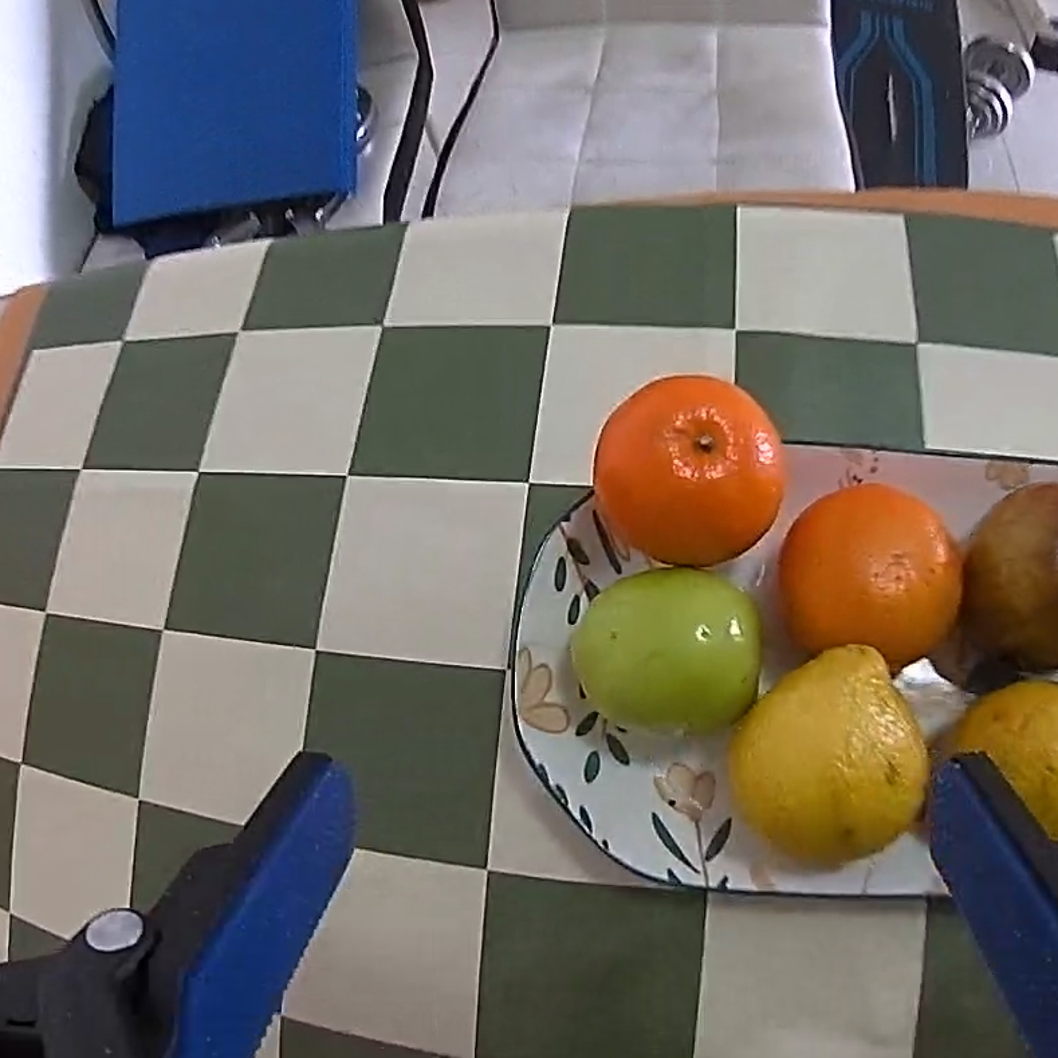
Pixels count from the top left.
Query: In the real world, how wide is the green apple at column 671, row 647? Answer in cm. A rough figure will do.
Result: 6 centimeters.
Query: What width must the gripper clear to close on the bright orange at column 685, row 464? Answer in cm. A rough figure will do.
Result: 6 centimeters.
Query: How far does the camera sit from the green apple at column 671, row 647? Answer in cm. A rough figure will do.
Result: 25 centimeters.
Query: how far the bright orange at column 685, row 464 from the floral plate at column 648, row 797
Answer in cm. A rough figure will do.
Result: 11 centimeters.
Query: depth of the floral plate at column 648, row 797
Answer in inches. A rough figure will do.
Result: 11 inches.
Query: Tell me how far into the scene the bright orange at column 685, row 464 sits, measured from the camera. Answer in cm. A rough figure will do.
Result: 25 centimeters.
